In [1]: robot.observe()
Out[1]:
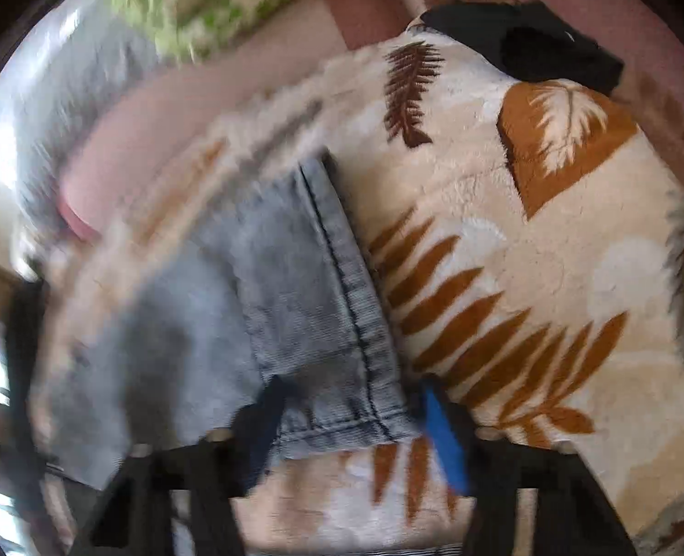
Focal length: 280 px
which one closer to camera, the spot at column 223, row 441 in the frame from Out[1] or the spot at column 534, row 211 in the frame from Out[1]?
The spot at column 223, row 441 in the frame from Out[1]

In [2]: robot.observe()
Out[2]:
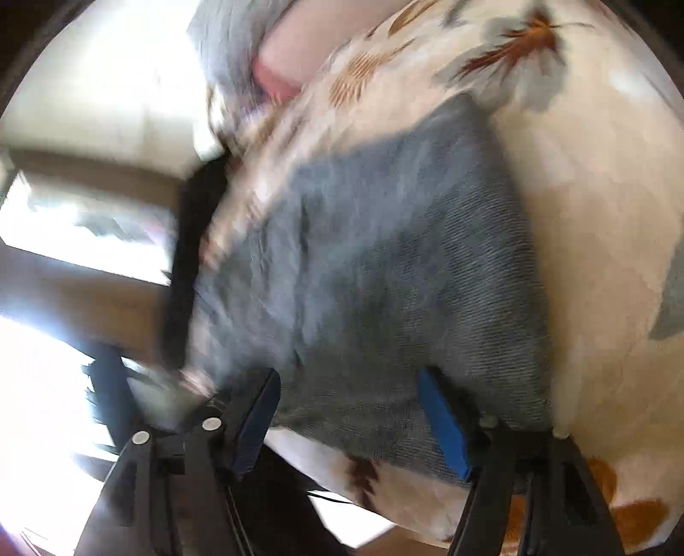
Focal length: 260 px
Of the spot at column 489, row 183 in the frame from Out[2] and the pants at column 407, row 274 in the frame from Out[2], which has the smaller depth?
The spot at column 489, row 183 in the frame from Out[2]

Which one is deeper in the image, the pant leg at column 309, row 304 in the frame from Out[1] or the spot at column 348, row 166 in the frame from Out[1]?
The spot at column 348, row 166 in the frame from Out[1]

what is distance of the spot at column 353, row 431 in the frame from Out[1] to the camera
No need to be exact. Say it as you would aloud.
Eleven centimetres

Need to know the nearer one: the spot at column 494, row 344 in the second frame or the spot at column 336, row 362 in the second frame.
The spot at column 494, row 344 in the second frame

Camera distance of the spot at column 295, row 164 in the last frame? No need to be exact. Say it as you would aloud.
Thirty-six centimetres

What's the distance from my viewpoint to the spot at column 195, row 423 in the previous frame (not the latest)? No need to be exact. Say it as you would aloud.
Fourteen centimetres

